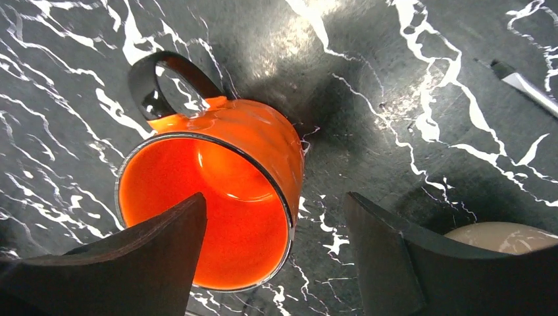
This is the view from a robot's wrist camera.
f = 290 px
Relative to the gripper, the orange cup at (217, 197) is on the left.
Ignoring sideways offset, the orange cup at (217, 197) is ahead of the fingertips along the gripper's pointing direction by 2.7 cm.
